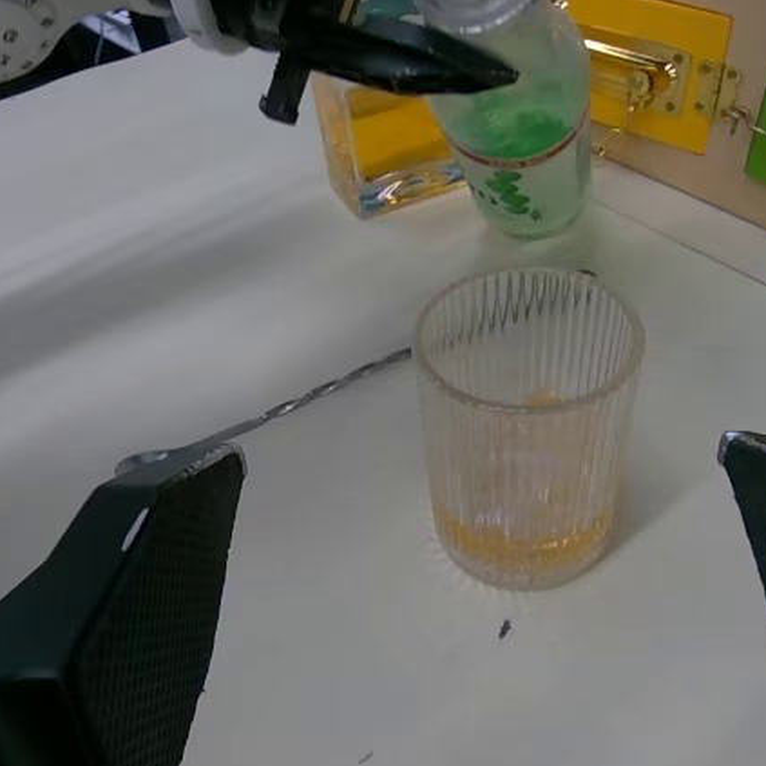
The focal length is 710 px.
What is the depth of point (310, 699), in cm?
23.4
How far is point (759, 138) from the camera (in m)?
0.367
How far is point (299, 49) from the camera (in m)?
0.279
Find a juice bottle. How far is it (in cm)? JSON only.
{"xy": [517, 118], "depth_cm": 32.1}
